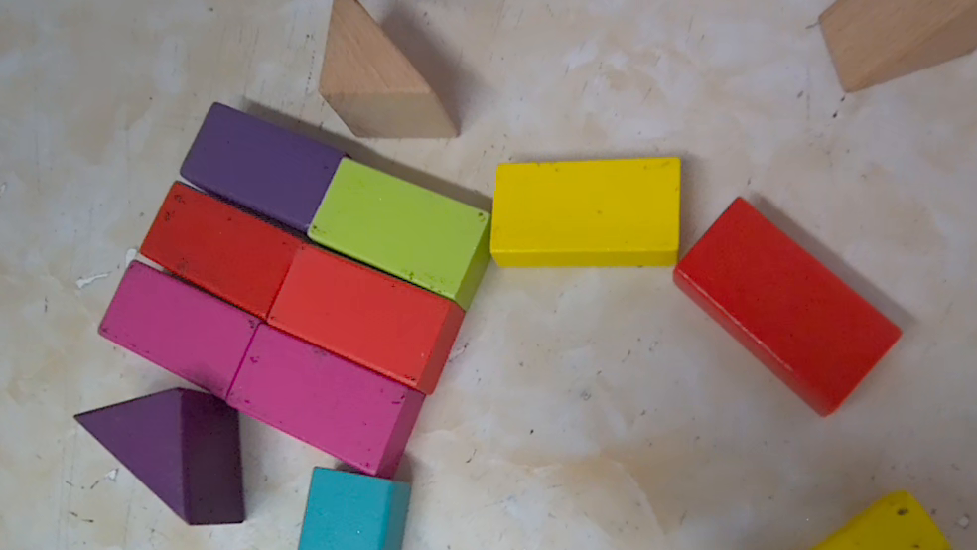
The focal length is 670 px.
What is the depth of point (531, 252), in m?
0.218
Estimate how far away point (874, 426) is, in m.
0.201
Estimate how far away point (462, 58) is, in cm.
25.2
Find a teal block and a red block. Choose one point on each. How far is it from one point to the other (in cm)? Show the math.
Teal block: pixel (353, 510), depth ≈ 21.3 cm
Red block: pixel (777, 300), depth ≈ 19.9 cm
Offset in the image plane ≈ 14.4 cm
Depth offset = 21.3 - 19.9 = 1.4 cm
Distance = sqrt(offset in the image plane^2 + depth offset^2) = sqrt(14.4^2 + 1.4^2) = 14.5 cm
